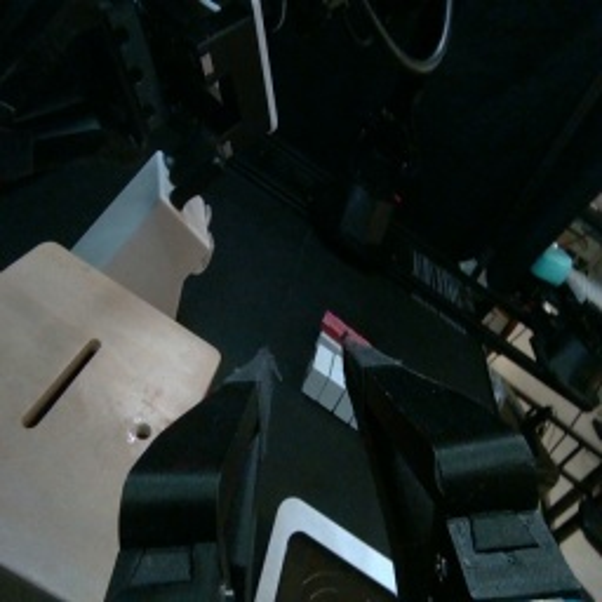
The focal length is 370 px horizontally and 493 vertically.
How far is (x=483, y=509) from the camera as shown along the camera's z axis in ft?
0.236

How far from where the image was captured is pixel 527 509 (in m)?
0.072

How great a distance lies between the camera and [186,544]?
7.0cm
